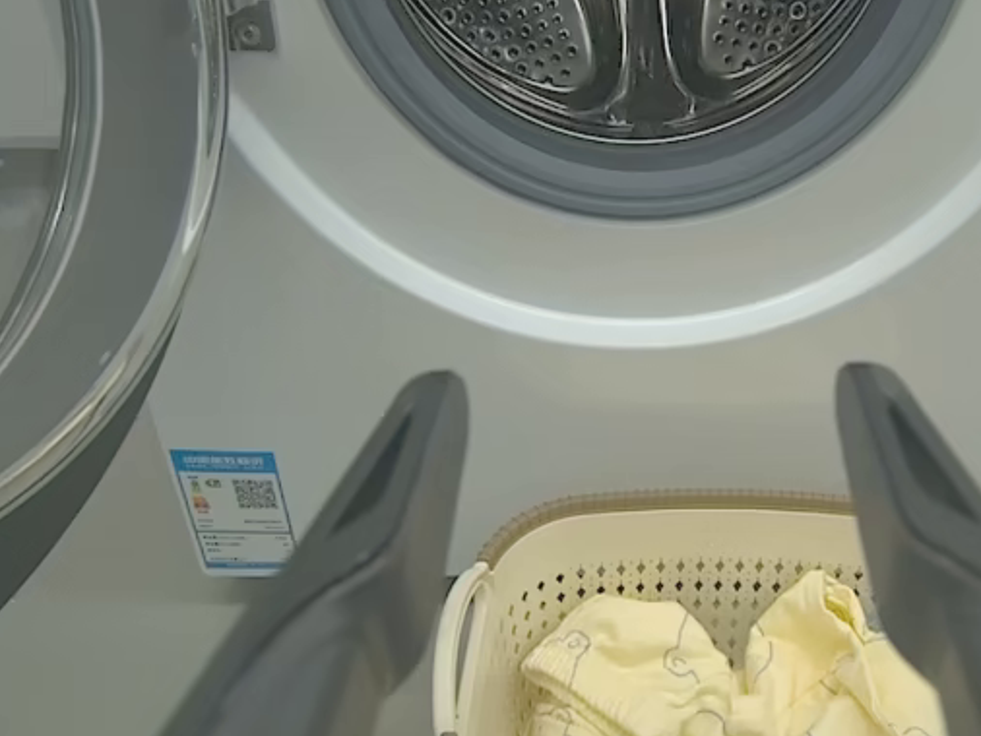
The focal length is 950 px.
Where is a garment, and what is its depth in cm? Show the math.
Location: (627, 669)
Edge pixels: (534, 722), (728, 733)
Size in the image = sqrt((728 - 534)^2 + (733 - 722)^2) = 194 px
True size ≈ 10.5 cm
Distance from the camera = focal length * true size / size in the image = 950 * 10.5 / 194 = 51.4 cm
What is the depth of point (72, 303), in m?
0.335
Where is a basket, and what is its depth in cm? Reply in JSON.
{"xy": [696, 549], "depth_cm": 57.2}
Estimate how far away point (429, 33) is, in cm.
51.2
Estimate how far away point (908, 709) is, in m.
0.485
